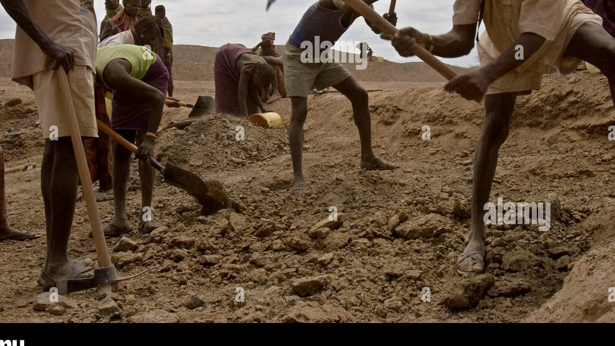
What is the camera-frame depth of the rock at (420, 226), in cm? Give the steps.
Edges: (397, 236), (448, 219)
Physical size across the line of sight ≈ 28.5 cm
Size in pixels = √((448 - 397)² + (236 - 219)²) = 54 px
Focal length ≈ 650 px
Depth = focal length · physical size / size in pixels = 650 · 28.5 / 54 = 343.1 cm
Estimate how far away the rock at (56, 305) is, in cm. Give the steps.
Edges: (36, 297), (77, 308)
Physical size across the line of sight ≈ 17.3 cm
Size in pixels = √((77 - 36)² + (308 - 297)²) = 42 px
Depth = focal length · physical size / size in pixels = 650 · 17.3 / 42 = 267.7 cm
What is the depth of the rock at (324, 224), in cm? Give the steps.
Edges: (310, 237), (344, 213)
Physical size across the line of sight ≈ 24.3 cm
Size in pixels = √((344 - 310)² + (237 - 213)²) = 42 px
Depth = focal length · physical size / size in pixels = 650 · 24.3 / 42 = 376.1 cm
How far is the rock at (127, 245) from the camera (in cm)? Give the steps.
Edges: (113, 246), (139, 245)
Physical size across the line of sight ≈ 14.5 cm
Size in pixels = √((139 - 113)² + (246 - 245)²) = 26 px
Depth = focal length · physical size / size in pixels = 650 · 14.5 / 26 = 362.5 cm
